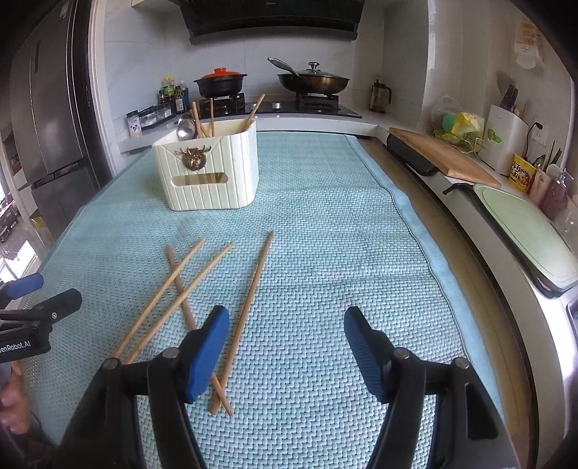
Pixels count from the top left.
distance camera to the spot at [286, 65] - 57.5 centimetres.
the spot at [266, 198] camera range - 38.0 centimetres.
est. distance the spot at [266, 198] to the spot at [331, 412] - 33.3 centimetres.
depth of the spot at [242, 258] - 27.6 centimetres.
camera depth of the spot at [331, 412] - 14.7 centimetres.
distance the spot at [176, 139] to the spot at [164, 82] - 102.1 centimetres.
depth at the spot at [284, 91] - 103.2 centimetres.
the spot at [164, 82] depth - 84.8 centimetres.
